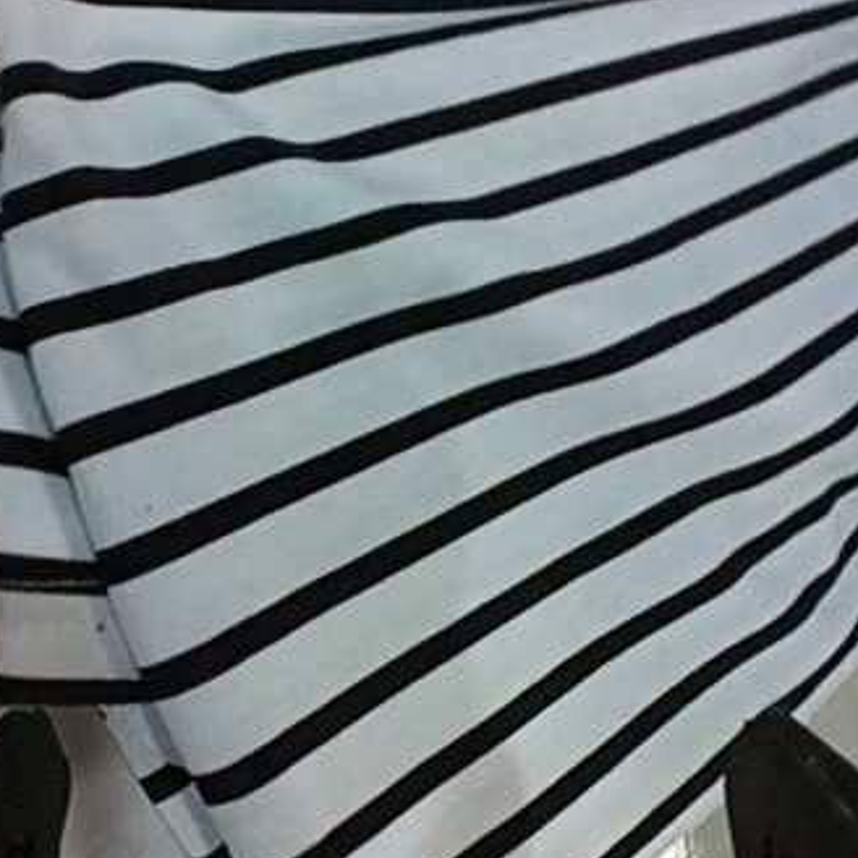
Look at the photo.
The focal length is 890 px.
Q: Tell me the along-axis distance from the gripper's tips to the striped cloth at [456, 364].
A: Approximately 3.1 inches.
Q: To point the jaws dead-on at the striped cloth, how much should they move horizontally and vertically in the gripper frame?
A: 0.4 inches right and 0.5 inches up.
